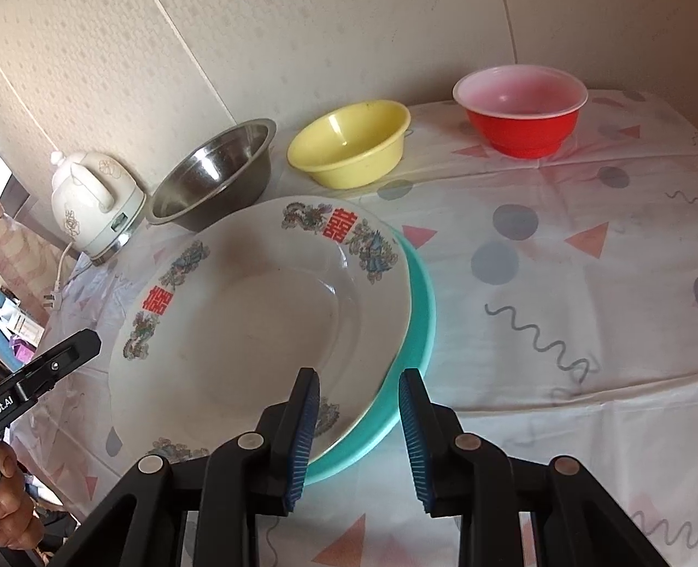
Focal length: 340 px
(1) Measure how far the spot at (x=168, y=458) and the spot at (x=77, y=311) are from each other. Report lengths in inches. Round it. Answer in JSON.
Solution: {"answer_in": 16}
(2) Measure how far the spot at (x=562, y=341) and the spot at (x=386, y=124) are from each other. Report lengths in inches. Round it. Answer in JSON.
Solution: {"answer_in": 10}
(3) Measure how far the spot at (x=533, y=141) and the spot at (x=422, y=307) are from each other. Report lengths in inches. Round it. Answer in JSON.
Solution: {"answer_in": 6}
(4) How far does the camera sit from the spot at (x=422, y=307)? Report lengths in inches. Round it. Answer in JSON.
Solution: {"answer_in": 7}
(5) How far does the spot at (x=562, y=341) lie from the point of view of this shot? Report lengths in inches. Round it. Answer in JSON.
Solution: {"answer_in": 6}
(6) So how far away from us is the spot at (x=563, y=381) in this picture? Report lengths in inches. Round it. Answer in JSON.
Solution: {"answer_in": 5}
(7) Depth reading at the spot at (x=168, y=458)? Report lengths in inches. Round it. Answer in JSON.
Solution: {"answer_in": 5}
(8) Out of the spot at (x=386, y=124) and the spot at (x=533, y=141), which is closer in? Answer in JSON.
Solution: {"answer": "spot at (x=533, y=141)"}
